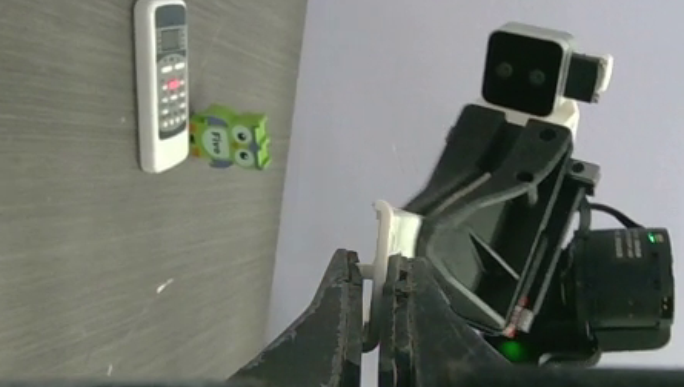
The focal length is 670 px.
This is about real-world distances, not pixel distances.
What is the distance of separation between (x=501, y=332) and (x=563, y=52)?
143 mm

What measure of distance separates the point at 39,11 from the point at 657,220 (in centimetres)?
70.9

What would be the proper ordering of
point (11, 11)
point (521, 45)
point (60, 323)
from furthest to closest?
point (60, 323) → point (11, 11) → point (521, 45)

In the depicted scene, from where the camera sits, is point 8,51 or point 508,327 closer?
point 508,327

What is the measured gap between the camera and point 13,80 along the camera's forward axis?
39.5cm

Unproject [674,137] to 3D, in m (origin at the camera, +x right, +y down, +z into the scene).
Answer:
(0.413, -0.070, 0.791)

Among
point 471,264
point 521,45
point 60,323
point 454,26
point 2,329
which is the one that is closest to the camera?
point 471,264

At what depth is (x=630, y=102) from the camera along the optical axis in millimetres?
802

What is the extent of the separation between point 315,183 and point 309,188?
0.010 metres

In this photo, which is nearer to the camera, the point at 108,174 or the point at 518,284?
the point at 518,284

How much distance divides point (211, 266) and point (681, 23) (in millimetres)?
629

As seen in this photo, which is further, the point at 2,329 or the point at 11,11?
the point at 2,329

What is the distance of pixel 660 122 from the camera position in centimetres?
79.4

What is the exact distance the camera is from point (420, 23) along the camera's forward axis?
86.3 centimetres

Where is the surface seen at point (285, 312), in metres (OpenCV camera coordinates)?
(-0.075, 0.161, 0.914)

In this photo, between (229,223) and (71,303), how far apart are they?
0.256 meters

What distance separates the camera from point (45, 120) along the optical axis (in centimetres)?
42.5

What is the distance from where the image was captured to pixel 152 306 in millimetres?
585

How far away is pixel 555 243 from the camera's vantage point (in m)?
0.308

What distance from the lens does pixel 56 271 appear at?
1.493 ft

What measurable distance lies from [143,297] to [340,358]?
20.29 inches

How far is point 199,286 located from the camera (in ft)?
2.194

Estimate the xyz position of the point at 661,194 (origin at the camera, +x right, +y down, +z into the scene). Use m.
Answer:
(0.399, 0.001, 0.797)
